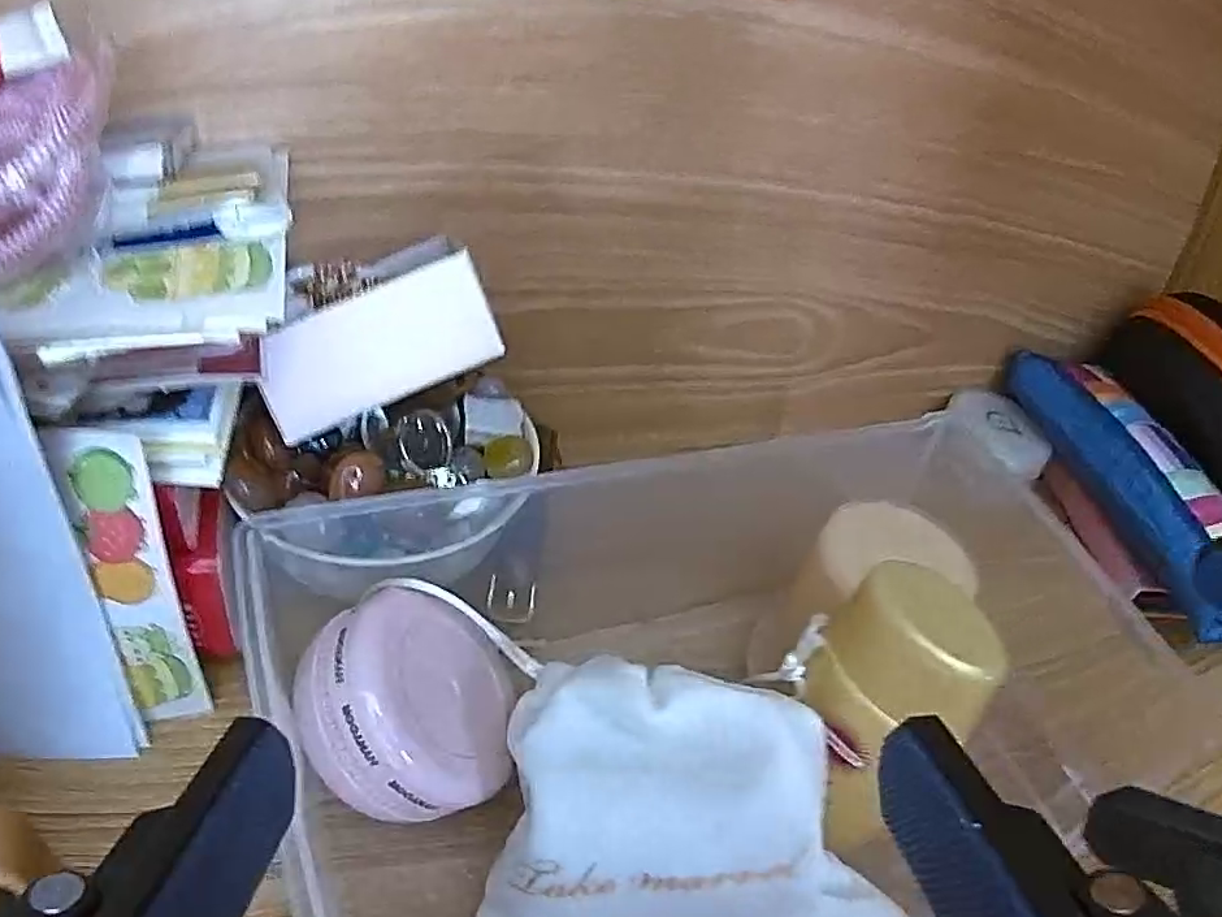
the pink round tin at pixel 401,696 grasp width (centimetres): 6.0
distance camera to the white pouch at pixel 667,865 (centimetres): 16.7
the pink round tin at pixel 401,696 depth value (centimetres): 18.5
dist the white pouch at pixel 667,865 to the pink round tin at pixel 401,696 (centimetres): 7.4
